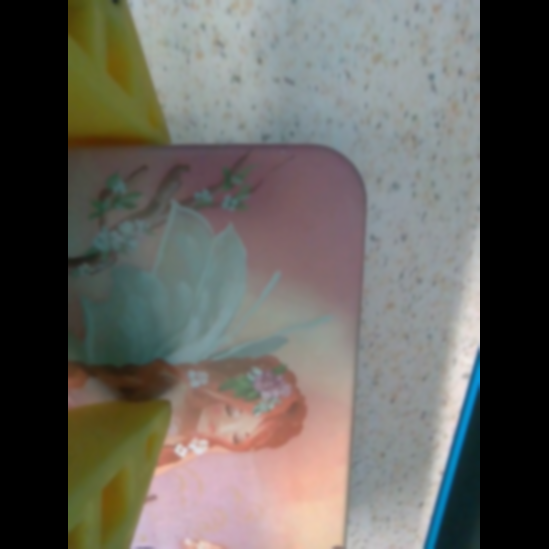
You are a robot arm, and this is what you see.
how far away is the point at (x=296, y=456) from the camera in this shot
about 10 cm

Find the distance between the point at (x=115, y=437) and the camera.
about 7 cm

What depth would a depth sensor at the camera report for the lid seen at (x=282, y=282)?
about 8 cm

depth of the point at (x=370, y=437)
about 21 cm

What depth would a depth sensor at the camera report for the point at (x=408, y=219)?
about 18 cm

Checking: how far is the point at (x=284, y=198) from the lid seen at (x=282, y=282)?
about 2 cm

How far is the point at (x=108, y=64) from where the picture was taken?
about 7 cm

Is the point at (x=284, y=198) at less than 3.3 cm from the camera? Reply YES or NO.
NO

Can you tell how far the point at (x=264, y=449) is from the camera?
about 10 cm

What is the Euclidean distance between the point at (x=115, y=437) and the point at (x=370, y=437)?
about 18 cm

